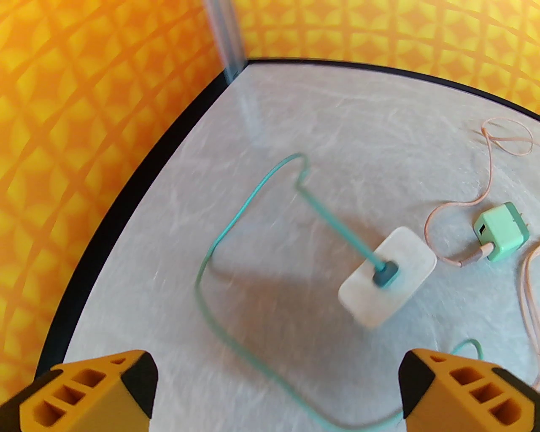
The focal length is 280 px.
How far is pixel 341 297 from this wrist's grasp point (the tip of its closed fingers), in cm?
7.0

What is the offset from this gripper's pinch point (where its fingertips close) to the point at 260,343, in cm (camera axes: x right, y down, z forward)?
(-0.1, 3.9, 9.9)

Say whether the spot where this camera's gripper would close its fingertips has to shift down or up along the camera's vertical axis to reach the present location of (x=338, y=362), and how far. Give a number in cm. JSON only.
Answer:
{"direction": "down", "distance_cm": 4.8}

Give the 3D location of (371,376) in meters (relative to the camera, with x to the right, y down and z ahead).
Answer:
(0.069, 0.103, 0.163)

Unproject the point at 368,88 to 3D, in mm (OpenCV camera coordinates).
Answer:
(135, -190, 340)

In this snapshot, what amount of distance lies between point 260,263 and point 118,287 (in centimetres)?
14.0

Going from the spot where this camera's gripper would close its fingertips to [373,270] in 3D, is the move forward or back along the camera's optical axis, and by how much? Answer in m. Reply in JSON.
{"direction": "forward", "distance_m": 0.049}

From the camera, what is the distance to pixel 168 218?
0.882 feet

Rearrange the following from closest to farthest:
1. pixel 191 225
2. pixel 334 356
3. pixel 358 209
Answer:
pixel 334 356
pixel 358 209
pixel 191 225

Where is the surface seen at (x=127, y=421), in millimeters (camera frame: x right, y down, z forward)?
(-45, 62, 63)

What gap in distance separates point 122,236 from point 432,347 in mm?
301

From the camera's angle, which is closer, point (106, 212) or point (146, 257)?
point (146, 257)

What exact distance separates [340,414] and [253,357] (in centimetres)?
7.5

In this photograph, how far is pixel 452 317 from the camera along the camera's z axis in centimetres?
17.1

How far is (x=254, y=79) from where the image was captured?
0.395m

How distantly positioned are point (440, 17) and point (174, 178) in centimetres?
44.6

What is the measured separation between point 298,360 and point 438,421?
134 millimetres

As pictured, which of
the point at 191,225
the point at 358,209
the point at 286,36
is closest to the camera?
the point at 358,209

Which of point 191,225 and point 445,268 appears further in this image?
point 191,225

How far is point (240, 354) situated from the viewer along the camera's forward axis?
18.8 cm

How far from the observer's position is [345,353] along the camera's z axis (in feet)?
0.577

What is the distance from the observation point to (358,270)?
0.145 m

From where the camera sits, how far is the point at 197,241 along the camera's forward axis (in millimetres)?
248

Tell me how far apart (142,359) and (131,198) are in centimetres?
27.7

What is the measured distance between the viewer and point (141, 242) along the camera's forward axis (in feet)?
0.848

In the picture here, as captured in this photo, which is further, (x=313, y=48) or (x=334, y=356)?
(x=313, y=48)

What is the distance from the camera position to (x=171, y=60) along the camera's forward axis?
33.4 cm
